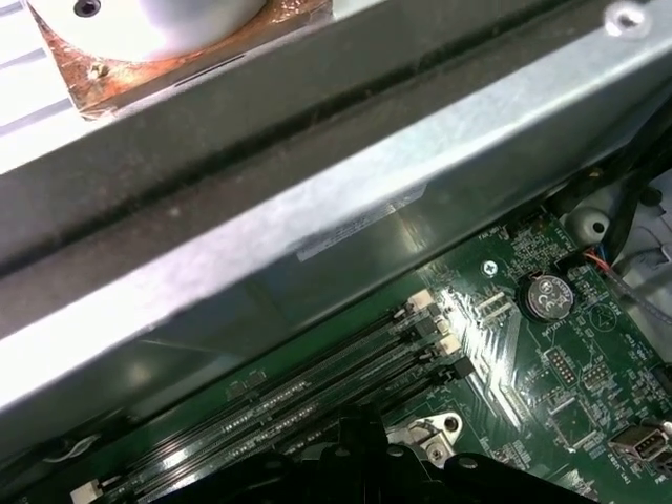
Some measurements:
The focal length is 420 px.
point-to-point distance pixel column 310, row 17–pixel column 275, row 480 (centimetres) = 24.5
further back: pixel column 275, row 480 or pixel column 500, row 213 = pixel column 500, row 213
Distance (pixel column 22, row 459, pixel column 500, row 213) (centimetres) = 20.2
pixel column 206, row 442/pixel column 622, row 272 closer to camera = pixel column 206, row 442
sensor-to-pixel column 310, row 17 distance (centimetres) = 24.5
